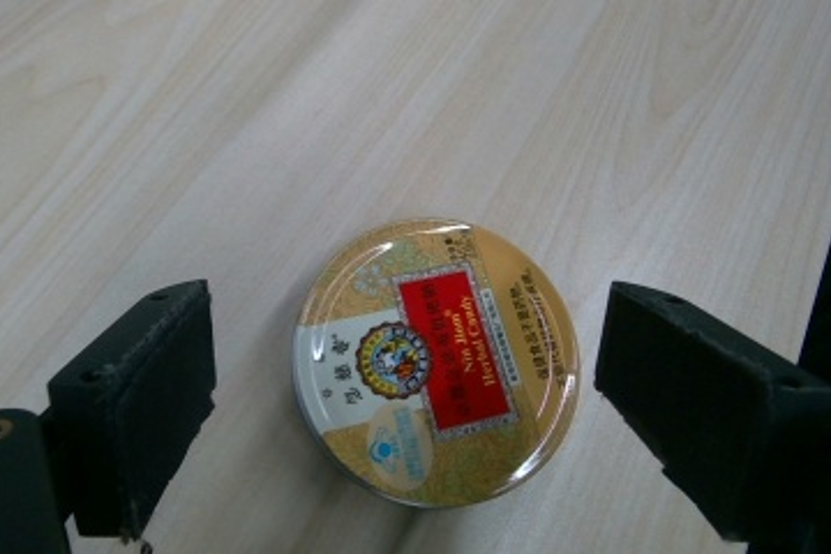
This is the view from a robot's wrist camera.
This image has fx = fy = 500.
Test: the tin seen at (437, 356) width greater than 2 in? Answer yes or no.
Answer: Yes.
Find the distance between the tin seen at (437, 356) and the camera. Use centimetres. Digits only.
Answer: 12.1
